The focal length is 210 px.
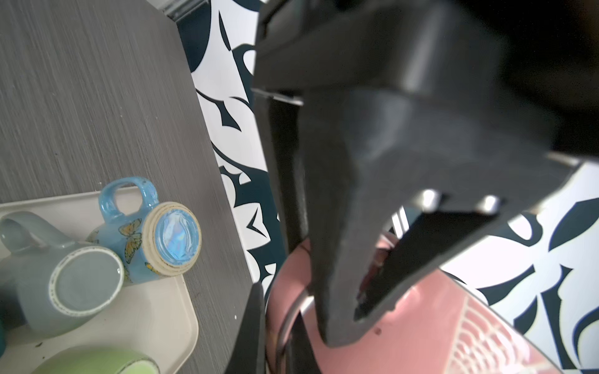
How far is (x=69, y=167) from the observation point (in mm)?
266

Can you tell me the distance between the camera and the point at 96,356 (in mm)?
199

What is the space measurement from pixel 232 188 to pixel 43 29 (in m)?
0.416

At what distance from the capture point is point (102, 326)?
0.839 ft

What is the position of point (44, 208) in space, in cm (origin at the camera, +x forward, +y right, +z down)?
(23.4, -27.3, 2.1)

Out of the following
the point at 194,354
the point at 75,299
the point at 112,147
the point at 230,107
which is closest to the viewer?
the point at 75,299

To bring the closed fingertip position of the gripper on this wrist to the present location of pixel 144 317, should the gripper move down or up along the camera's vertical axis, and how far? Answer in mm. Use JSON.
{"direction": "down", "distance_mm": 123}

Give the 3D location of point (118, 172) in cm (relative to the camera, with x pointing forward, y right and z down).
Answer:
(32.0, -25.9, -2.3)

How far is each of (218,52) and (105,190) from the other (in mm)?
470

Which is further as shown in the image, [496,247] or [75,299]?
[496,247]

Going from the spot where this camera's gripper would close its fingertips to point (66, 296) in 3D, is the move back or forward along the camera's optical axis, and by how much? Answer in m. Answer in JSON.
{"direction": "forward", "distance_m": 0.067}

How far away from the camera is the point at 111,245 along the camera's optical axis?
0.785ft

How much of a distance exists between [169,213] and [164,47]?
1.416ft

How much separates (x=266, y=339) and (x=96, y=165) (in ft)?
1.140

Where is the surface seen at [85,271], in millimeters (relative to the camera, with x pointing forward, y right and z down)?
(176, -171, 65)

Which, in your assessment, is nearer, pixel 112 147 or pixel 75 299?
pixel 75 299

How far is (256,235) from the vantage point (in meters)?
0.603

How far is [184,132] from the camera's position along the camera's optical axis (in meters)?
0.475

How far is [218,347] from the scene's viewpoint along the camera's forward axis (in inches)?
16.26

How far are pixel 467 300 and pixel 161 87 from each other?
0.555 m

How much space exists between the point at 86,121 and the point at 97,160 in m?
0.055

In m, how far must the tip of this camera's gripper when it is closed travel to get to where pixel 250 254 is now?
0.543

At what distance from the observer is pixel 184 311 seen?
0.360 m

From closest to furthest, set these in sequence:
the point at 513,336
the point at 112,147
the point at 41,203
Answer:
the point at 513,336 → the point at 41,203 → the point at 112,147

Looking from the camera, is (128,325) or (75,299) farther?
(128,325)

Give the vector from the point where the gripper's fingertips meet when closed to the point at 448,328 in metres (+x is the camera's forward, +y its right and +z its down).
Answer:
(-0.022, 0.056, -0.005)

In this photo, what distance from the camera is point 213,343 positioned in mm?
402
